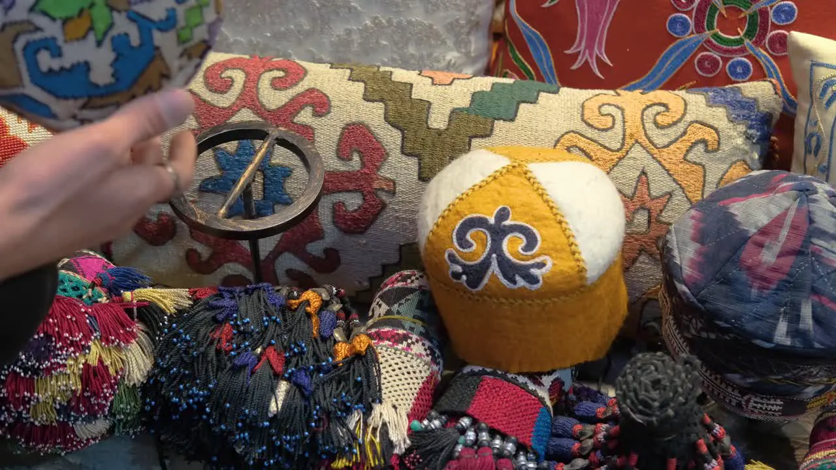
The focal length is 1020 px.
1. How far is the dark metal stand from me, looking through this camera (cm)? Round it. Digits only.
88
2. How far is the yellow felt hat from me, looking through this camera (cm)? Round it. Digits only.
81
3. With the gripper opened to 4 centimetres, will the dark metal stand fit between the fingers?
No
4. how wide the yellow felt hat is (cm)? Round it. Digits only.
19
5. Measure the straight-line distance from the dark metal stand at pixel <244, 188> to the yellow felt hat at pixel <525, 258>. Report lengths in cm. Round it. Digits only.
25
